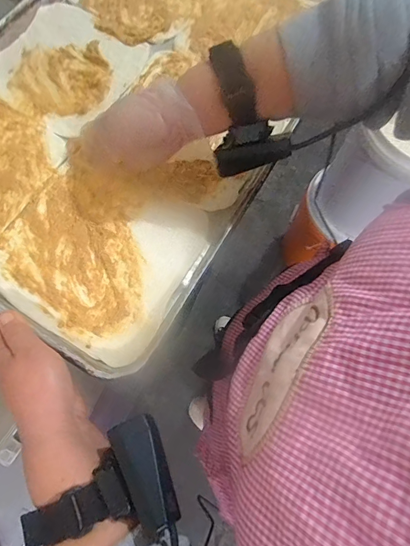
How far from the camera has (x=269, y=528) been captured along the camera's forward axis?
0.673ft

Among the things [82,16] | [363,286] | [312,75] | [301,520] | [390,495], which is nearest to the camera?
[390,495]

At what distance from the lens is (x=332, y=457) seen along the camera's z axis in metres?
0.196

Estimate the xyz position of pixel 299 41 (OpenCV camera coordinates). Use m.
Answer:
(0.069, -0.178, 0.289)

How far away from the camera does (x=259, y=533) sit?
0.690ft

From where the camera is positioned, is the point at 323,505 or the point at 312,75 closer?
the point at 323,505

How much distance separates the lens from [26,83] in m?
0.433

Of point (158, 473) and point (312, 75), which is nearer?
point (158, 473)

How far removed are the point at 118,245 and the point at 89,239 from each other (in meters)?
0.031

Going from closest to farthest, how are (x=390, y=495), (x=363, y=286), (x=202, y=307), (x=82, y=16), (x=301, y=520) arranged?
1. (x=390, y=495)
2. (x=301, y=520)
3. (x=363, y=286)
4. (x=82, y=16)
5. (x=202, y=307)

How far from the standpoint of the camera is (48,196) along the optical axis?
379 millimetres

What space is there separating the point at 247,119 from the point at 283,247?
1.168 meters

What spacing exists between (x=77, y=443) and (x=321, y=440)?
167 mm

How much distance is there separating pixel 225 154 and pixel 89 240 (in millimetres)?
160

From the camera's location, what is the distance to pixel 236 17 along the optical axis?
1.698 feet

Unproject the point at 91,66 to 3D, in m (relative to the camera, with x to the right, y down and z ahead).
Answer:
(-0.148, -0.267, 0.448)

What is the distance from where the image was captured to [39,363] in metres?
0.271

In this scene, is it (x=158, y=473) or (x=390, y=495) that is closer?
(x=390, y=495)

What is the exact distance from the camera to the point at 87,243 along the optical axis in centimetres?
36.5

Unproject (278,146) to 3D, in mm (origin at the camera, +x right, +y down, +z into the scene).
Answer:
(62, -115, 339)

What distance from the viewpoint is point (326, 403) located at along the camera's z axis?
0.216m

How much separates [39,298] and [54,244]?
0.192 feet

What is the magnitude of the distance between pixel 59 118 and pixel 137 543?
0.431 meters
